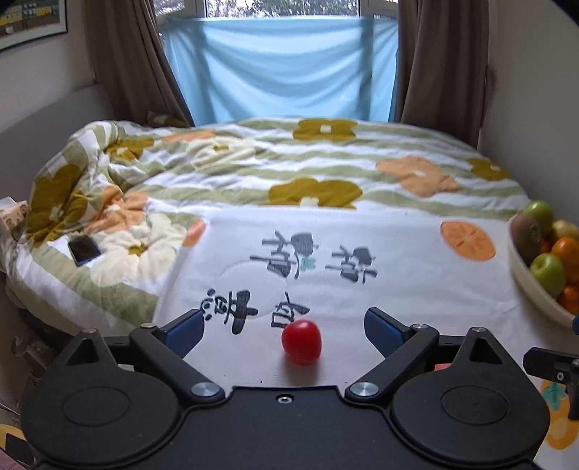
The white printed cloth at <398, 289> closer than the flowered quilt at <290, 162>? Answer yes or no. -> Yes
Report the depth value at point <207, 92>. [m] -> 1.346 meters
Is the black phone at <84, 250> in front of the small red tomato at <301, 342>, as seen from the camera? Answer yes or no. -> No
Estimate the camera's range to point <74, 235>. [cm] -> 63.3 centimeters
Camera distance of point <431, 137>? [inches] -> 40.1 inches
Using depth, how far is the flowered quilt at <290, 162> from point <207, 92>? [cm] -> 91.9 centimeters
